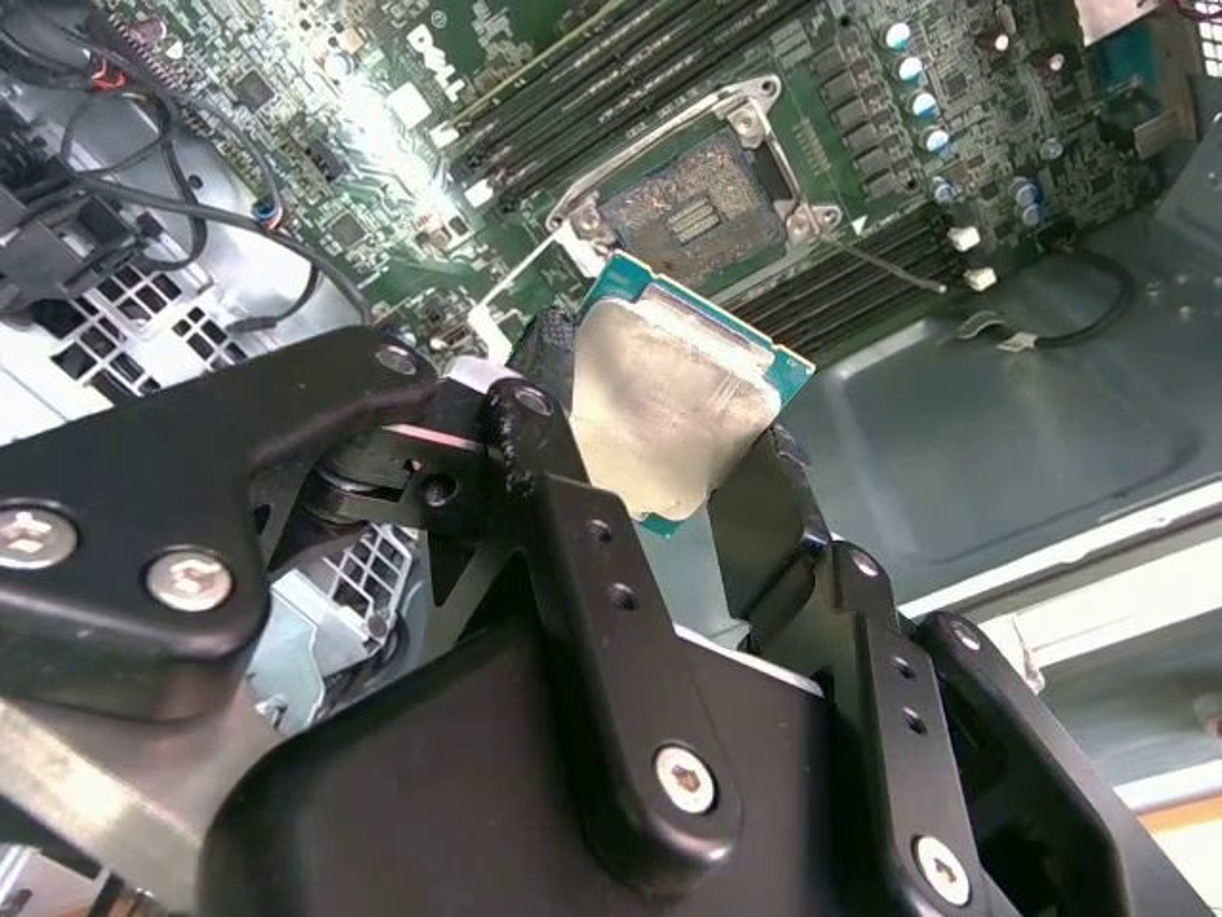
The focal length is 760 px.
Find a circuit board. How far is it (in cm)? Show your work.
Position in the image: (426, 128)
Endpoints: (283, 180), (1158, 180)
Span in pixels = 1158 - 283 = 875 px
Physical span: about 34.1 cm
Depth = focal length * physical span / span in pixels = 760 * 34.1 / 875 = 29.6 cm
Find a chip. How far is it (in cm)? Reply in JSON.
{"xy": [252, 90], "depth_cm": 27.9}
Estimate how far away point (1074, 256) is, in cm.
29.9
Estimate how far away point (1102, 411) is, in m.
0.242
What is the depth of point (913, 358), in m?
0.320
